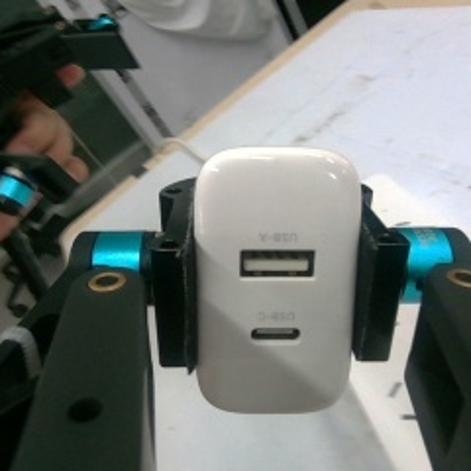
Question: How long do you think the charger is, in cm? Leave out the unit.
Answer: 5.7

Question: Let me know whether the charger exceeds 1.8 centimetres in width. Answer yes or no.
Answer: yes

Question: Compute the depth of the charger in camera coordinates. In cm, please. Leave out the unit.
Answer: 8.7

